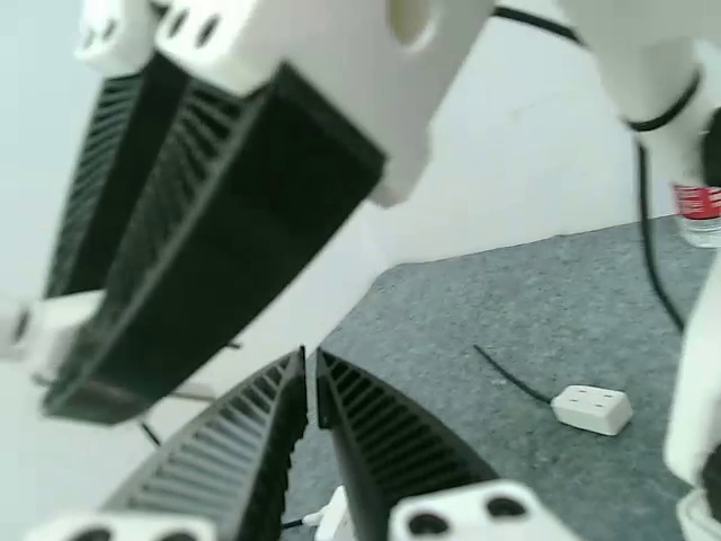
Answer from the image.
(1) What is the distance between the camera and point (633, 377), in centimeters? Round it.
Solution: ~42 cm.
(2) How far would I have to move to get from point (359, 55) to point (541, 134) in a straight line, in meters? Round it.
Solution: ~0.64 m.
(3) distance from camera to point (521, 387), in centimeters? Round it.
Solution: ~47 cm.
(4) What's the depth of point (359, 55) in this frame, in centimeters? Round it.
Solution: ~7 cm.
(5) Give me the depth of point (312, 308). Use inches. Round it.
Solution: ~30 in.
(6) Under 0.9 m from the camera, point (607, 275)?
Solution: Yep.
